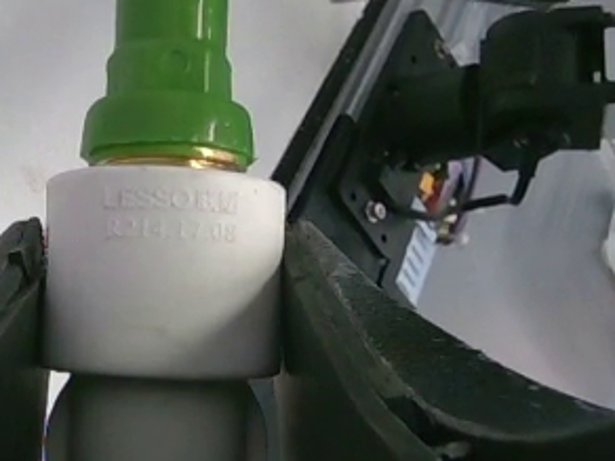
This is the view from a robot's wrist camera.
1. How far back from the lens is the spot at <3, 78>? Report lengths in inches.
about 13.8 in
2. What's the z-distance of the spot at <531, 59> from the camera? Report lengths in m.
about 0.503 m
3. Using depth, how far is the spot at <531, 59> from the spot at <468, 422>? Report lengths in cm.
about 46.7 cm
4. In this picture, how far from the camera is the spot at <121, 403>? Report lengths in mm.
about 116 mm
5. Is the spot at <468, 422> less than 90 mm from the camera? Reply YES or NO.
YES
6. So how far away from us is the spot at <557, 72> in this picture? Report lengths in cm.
about 49.6 cm
